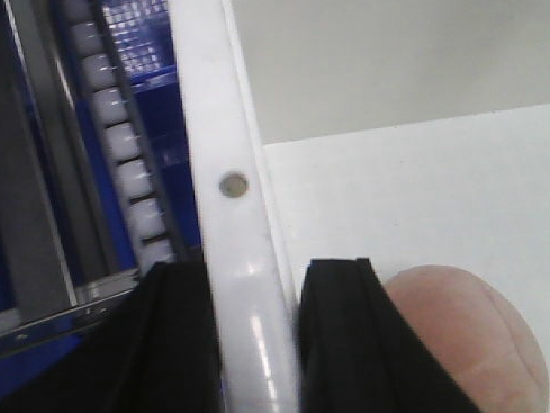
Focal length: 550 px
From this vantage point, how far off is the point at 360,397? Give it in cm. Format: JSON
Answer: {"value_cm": 7.6}
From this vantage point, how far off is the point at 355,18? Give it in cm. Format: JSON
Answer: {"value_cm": 29.2}
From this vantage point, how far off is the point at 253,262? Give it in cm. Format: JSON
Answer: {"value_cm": 10.1}
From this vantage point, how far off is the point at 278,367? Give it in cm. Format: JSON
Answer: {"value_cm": 9.7}
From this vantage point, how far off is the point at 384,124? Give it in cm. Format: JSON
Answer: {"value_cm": 38.6}
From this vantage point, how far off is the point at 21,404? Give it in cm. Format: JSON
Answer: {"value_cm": 7.1}
